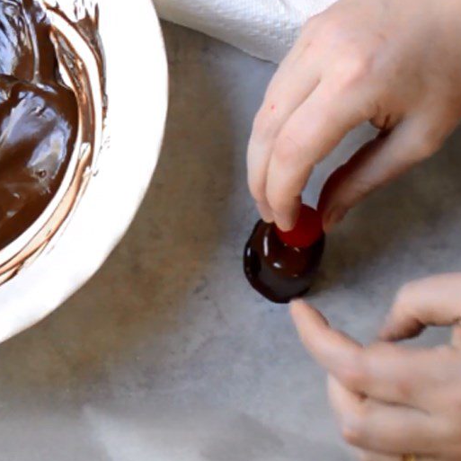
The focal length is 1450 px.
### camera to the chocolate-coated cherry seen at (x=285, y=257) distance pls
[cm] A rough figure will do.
64 centimeters

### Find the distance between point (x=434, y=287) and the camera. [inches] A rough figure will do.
23 inches

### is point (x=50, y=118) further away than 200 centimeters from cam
Nope

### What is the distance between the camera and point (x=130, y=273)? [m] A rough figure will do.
0.65 meters

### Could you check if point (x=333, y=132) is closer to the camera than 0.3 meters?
Nope

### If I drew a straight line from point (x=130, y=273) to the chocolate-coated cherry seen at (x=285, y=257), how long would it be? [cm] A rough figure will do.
7 centimeters

